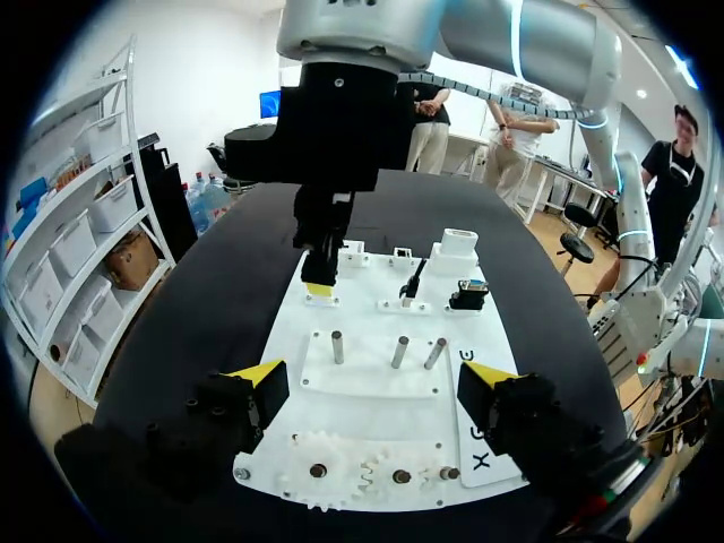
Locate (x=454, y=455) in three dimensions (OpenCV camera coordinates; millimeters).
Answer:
(64, 141, 141)

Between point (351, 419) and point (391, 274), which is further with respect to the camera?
point (391, 274)

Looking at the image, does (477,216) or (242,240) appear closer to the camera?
(242,240)

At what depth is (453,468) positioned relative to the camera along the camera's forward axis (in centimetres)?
10.1

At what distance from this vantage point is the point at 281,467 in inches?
4.93

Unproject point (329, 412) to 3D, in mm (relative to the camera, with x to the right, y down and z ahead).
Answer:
(-35, 110, 168)

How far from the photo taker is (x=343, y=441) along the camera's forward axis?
0.471 ft

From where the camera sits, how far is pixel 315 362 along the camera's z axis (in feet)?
0.646

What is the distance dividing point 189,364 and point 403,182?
61.8cm

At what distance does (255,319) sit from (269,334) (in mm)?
30

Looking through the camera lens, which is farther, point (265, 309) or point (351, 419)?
point (265, 309)

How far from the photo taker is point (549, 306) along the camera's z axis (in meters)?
0.280

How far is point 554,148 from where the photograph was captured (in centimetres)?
195.4

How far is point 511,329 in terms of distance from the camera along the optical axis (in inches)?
9.75

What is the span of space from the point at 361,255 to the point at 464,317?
0.147 meters

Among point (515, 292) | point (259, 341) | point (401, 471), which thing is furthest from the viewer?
point (515, 292)

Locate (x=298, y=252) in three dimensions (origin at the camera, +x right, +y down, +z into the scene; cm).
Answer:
(-11.0, -3.5, 33.8)

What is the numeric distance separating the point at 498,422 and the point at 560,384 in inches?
8.66

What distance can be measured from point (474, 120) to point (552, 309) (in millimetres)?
2738

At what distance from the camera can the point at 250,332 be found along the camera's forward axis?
0.740 feet

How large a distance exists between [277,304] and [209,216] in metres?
1.911

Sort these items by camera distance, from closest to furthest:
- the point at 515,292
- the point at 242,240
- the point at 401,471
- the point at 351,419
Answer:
the point at 401,471 → the point at 351,419 → the point at 515,292 → the point at 242,240

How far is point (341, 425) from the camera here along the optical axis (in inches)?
6.29
